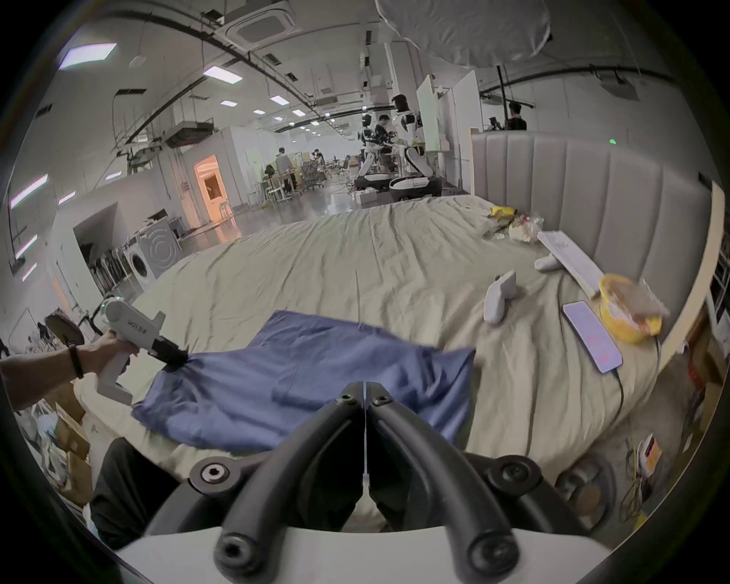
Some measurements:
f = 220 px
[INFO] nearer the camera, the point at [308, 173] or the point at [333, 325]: The point at [333, 325]
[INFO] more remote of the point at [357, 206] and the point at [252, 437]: The point at [357, 206]
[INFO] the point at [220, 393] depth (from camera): 27.6 centimeters
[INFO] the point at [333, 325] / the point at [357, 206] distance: 325.2 centimeters
